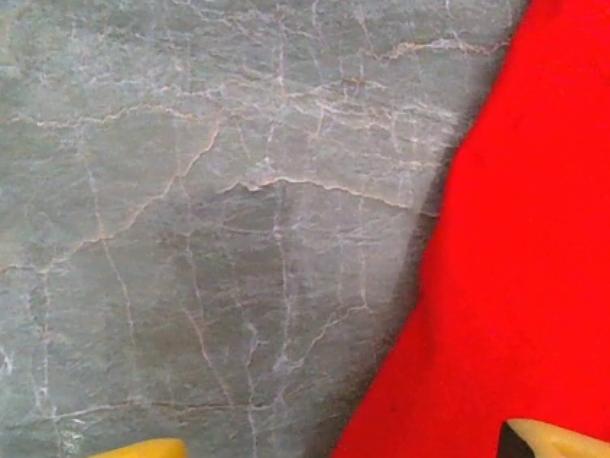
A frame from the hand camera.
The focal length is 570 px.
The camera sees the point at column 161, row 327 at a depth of 13 centimetres.
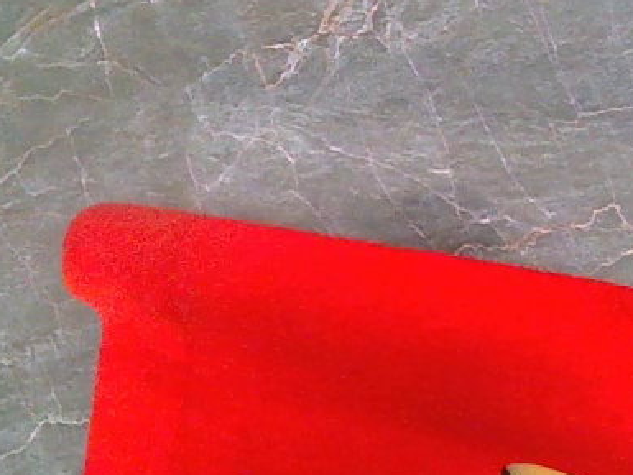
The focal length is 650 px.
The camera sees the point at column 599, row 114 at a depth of 12 centimetres.
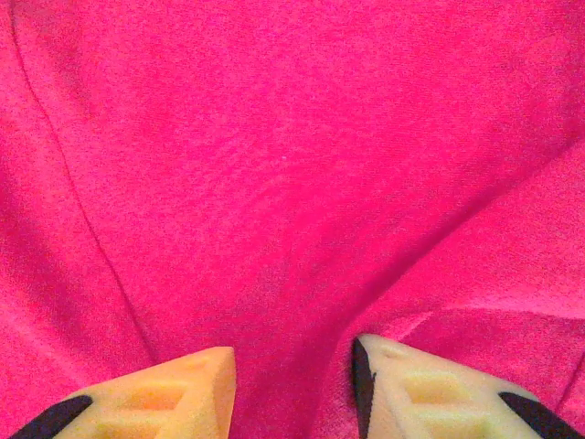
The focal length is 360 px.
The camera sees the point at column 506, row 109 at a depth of 10 centimetres.
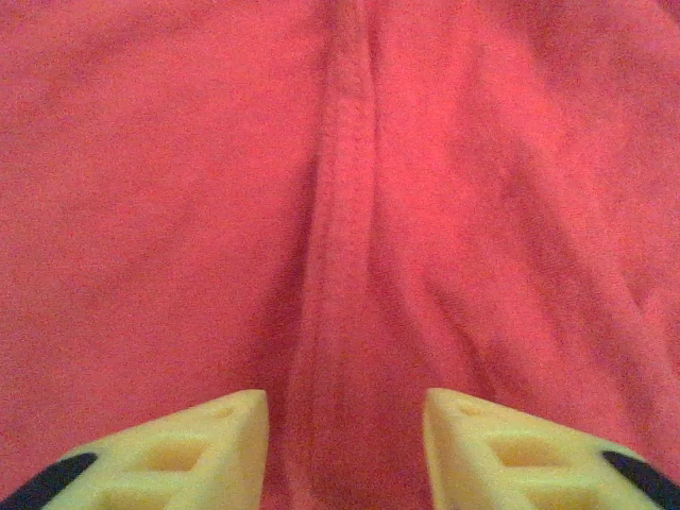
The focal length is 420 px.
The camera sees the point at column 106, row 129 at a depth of 11 centimetres.
